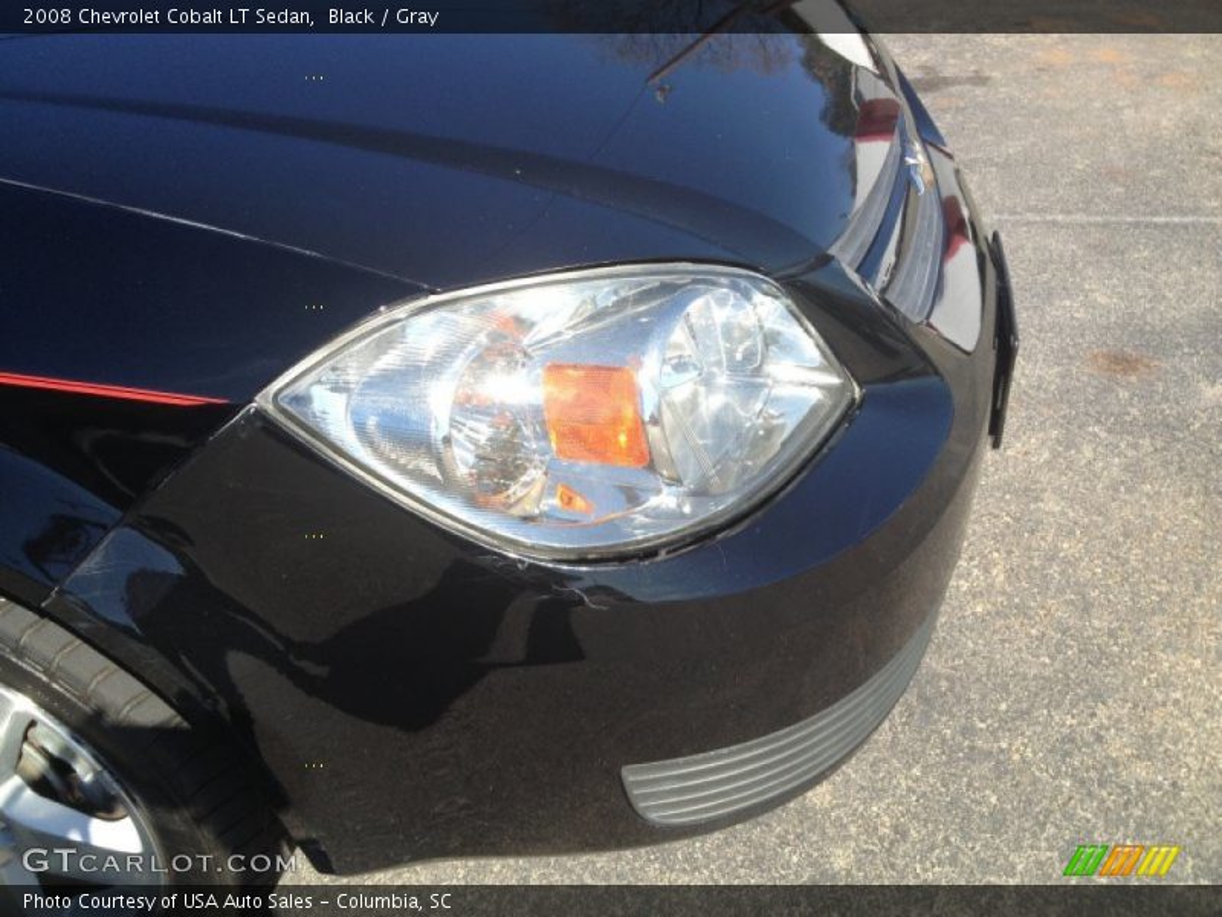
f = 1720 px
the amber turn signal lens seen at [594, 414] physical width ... 0.08 m.
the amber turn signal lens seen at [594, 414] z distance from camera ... 1.19 m.
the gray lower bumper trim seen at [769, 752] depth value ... 1.33 m.
